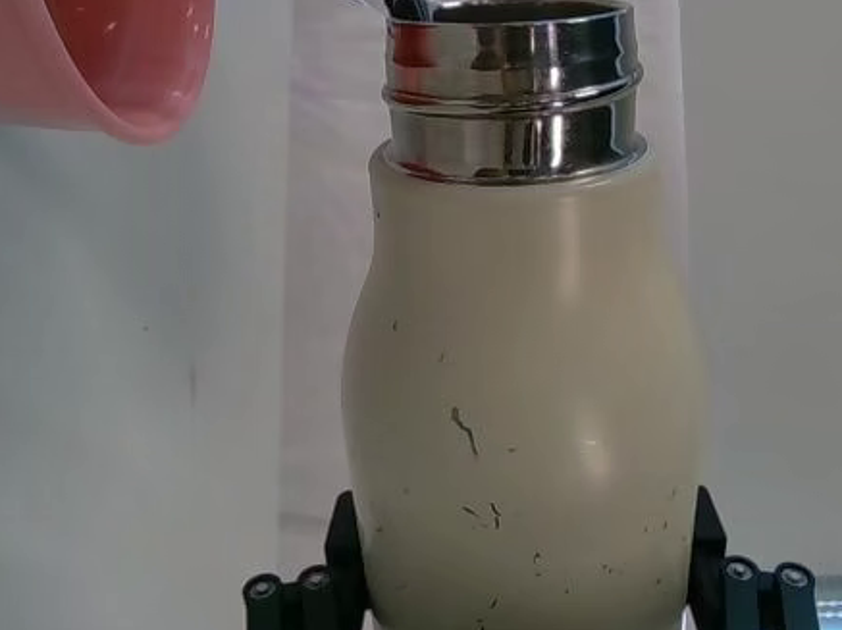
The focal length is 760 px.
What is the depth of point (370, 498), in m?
0.142
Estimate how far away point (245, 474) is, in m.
0.440
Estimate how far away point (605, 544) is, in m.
0.133
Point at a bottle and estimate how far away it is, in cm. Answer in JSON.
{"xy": [523, 399], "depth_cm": 12.2}
